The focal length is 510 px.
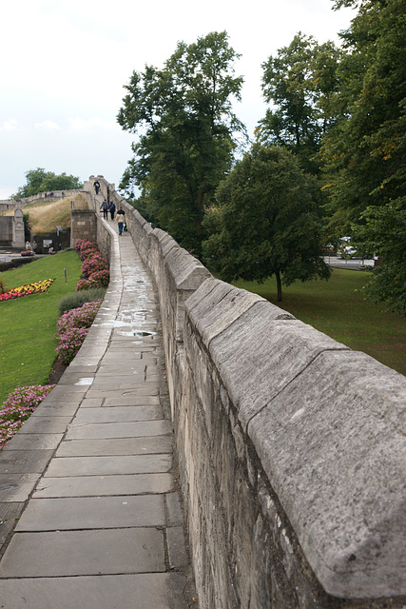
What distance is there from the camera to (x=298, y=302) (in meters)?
24.1

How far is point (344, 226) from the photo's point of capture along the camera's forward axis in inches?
607

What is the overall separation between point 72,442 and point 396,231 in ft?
25.3

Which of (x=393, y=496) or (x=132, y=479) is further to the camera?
(x=132, y=479)

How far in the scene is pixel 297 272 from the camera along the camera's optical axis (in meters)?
21.5

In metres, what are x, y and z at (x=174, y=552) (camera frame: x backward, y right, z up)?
(-3.27, -0.18, -1.58)

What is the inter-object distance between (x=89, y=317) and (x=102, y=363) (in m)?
4.15

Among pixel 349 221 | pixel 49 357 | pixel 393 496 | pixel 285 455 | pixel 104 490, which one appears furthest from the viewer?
pixel 349 221

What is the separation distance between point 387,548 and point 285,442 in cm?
40

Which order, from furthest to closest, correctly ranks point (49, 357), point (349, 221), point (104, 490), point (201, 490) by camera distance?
point (349, 221) > point (49, 357) > point (104, 490) > point (201, 490)

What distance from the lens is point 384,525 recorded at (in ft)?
2.66

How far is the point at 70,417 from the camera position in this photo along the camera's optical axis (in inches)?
217

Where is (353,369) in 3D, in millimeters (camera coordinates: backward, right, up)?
(-1158, 340, -147)

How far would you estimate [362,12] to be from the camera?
51.6ft

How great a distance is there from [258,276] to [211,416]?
20.3 m

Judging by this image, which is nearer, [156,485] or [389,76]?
[156,485]

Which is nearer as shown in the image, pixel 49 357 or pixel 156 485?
pixel 156 485

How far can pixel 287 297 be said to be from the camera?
25.5 metres

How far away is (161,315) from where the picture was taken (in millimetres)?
9867

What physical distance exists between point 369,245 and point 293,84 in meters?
11.8

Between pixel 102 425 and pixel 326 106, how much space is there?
14.8 metres

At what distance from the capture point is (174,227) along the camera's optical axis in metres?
29.8

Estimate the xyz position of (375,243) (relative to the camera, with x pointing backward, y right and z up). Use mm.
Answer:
(-10883, 3660, 1304)
